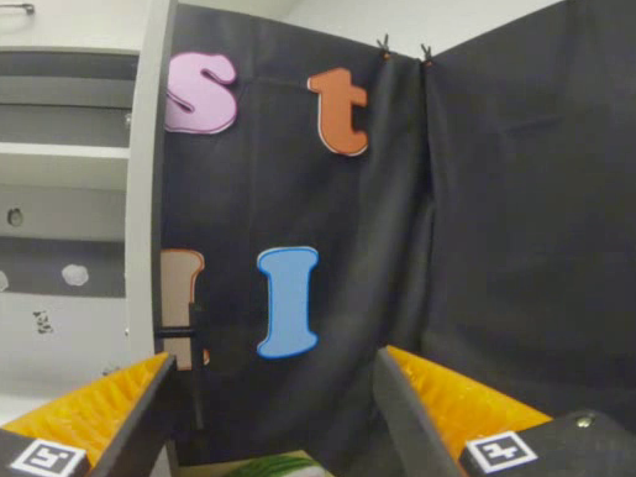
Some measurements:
(1) Tell me the distance from the camera to pixel (12,226).
Solution: about 0.580 m
(2) Tell me how far into the scene pixel (295,176) sits, measured from the camera.
Solution: about 0.950 m
(3) What's the camera depth reading for pixel (358,386)?
Solution: about 1.011 m
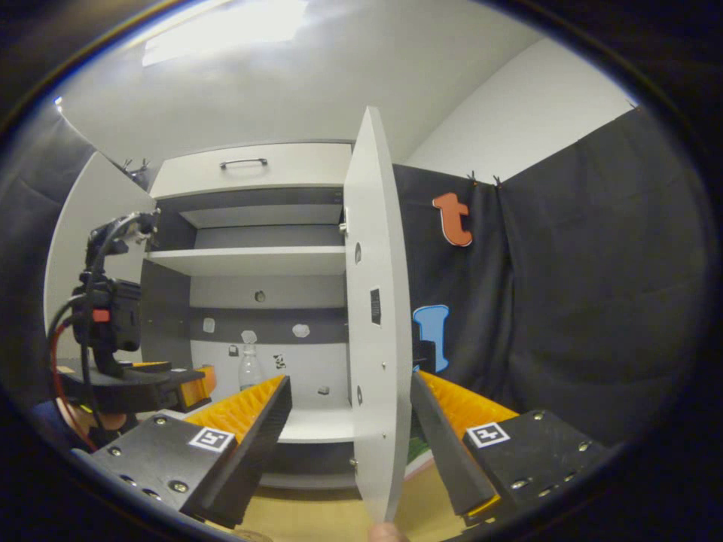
(4) Tell me the distance from the camera to pixel (346,115).
Solution: about 1.664 m
(5) Tell me how far into the scene pixel (332,197) sits, measured from the camera.
Solution: about 0.528 m
(6) What's the camera depth reading for pixel (312,143)?
Solution: about 0.498 m
